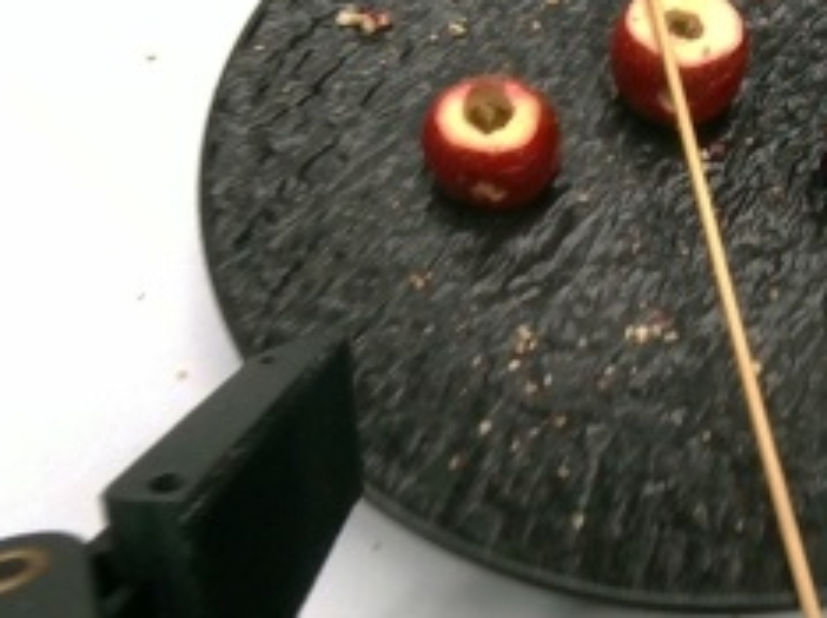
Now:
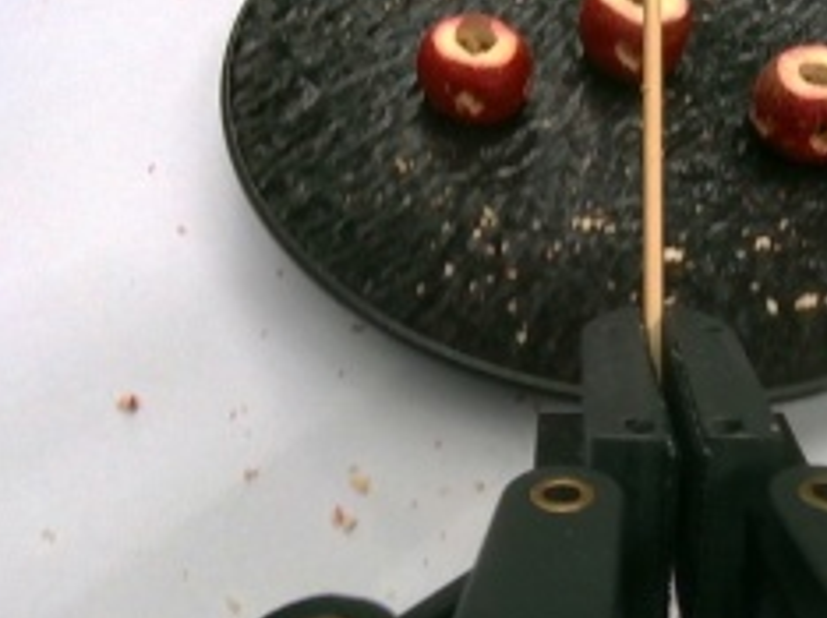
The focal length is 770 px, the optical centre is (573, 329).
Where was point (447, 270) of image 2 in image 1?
[483, 426]
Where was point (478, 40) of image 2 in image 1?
[492, 107]
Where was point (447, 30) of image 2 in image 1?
[453, 102]
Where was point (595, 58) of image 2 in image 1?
[634, 102]
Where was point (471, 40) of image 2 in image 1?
[484, 108]
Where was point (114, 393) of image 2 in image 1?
hidden
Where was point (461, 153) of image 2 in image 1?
[485, 251]
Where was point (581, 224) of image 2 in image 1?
[635, 334]
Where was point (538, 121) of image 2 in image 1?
[573, 195]
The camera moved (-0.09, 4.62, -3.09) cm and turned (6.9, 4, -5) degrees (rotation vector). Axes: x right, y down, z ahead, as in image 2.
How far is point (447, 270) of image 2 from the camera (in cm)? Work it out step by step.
In image 1: (483, 426)
Lens distortion: small
Corrected for the turn = (483, 426) rotated by (-6.9, -4, 5) degrees = (413, 513)
Parallax in y = 513 − 270 = 243 px
Pixels from centre = 513 − 329 = 184 px
Depth = (focal length × move down − pixels from centre × move ahead) ÷ parallax = (770 × 4.62 − 184 × (-3.09)) ÷ 243 = (3557.4 − (-568.56)) ÷ 243 = 4125.96 ÷ 243 = 17.0 cm
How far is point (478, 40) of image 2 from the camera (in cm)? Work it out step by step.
In image 1: (492, 107)
Lens distortion: small
Corrected for the turn = (492, 107) rotated by (-6.9, -4, 5) degrees = (456, 195)
Parallax in y = 195 − 40 = 155 px
Pixels from centre = 195 − 329 = -134 px
Depth = (focal length × move down − pixels from centre × move ahead) ÷ parallax = (770 × 4.62 − (-134) × (-3.09)) ÷ 155 = (3557.4 − 414.06) ÷ 155 = 3143.34 ÷ 155 = 20.3 cm
